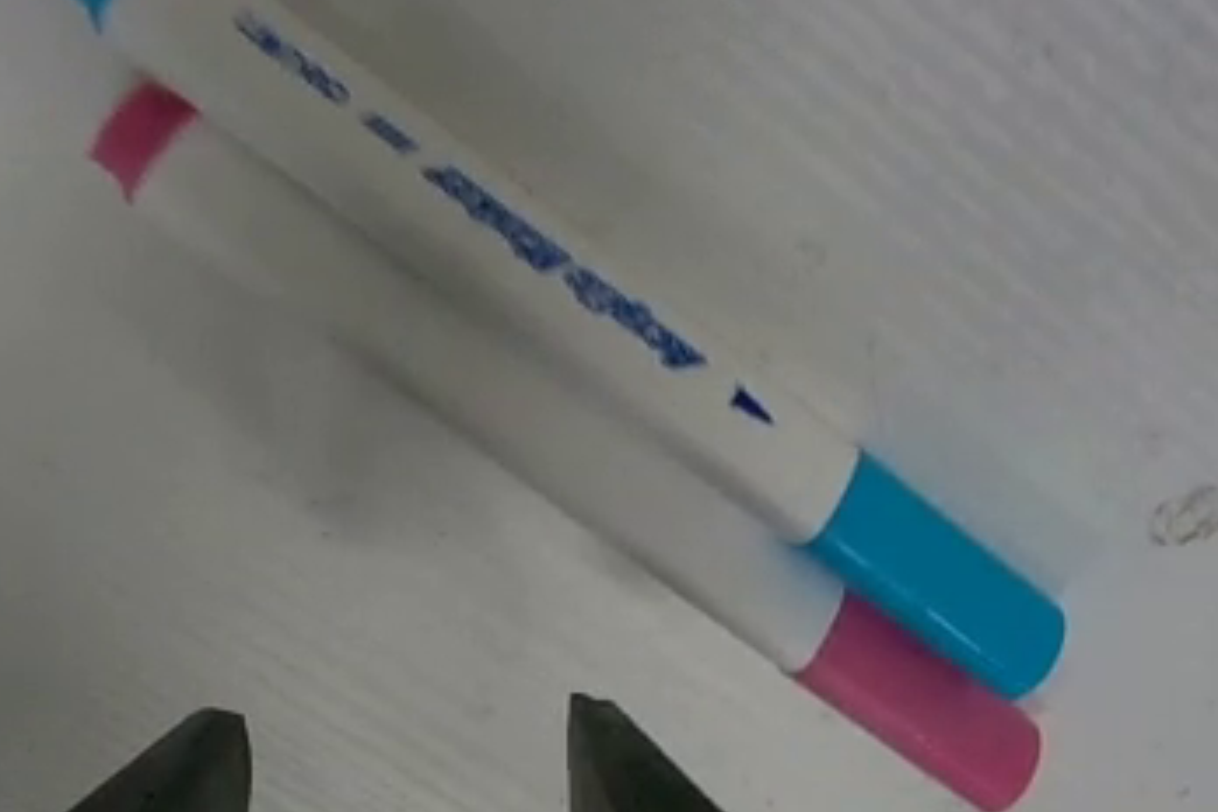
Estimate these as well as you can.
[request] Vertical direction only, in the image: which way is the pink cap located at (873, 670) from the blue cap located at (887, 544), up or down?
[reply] down
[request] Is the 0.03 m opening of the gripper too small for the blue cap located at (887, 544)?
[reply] no
